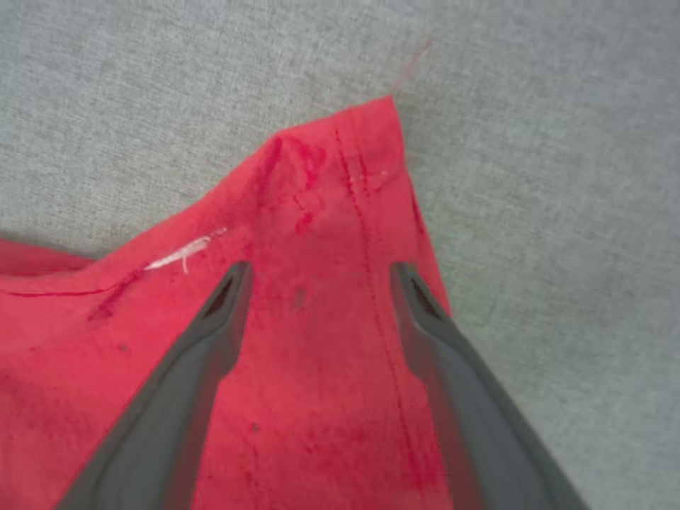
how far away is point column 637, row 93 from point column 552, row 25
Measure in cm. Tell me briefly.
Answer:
Around 4.1 cm.
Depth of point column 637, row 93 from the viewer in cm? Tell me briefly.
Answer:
Roughly 12.7 cm from the viewpoint.
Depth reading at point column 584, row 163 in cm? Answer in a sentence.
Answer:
Point column 584, row 163 sits about 13.0 cm away.
